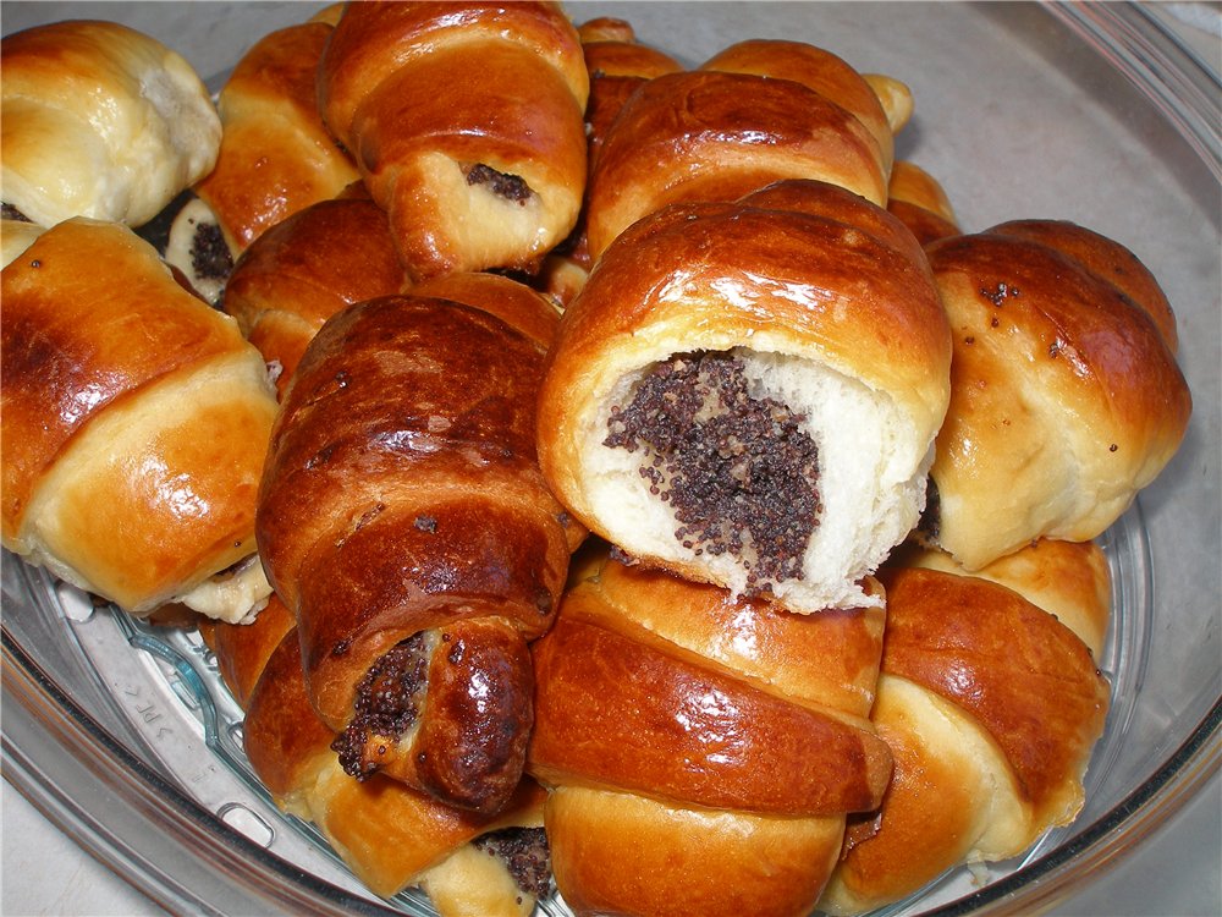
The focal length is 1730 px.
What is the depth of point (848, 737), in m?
0.277
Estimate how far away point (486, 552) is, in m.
0.276
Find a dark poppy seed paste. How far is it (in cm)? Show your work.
Position in the image: (724, 462)
Endpoints: (653, 369), (799, 577)
Apparent span = sqrt((799 - 653)^2 + (577 - 369)^2) = 254 px
Real span ≈ 4.0 cm
Depth = focal length * real span / apparent span = 1730 * 4.0 / 254 = 27.2 cm
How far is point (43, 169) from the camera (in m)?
0.331
